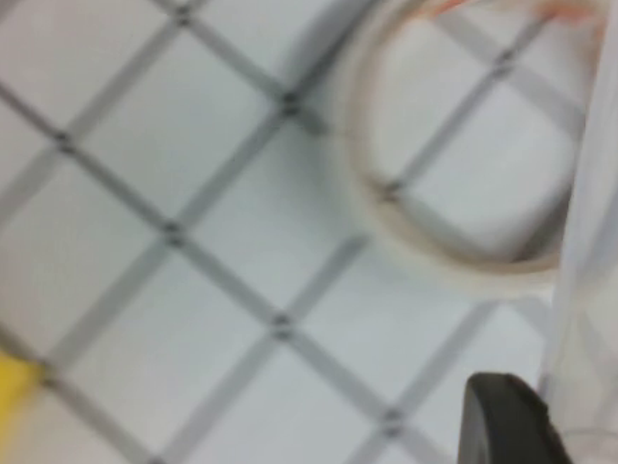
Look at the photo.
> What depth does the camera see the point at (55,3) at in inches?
Close to 9.7 inches.
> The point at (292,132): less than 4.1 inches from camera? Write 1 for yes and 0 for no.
0
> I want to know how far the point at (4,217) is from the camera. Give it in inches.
Estimated at 9.3 inches.
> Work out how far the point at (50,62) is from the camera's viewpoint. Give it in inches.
Estimated at 9.6 inches.
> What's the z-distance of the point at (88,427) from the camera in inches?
Around 8.9 inches.
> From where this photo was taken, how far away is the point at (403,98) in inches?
Depth: 9.9 inches.
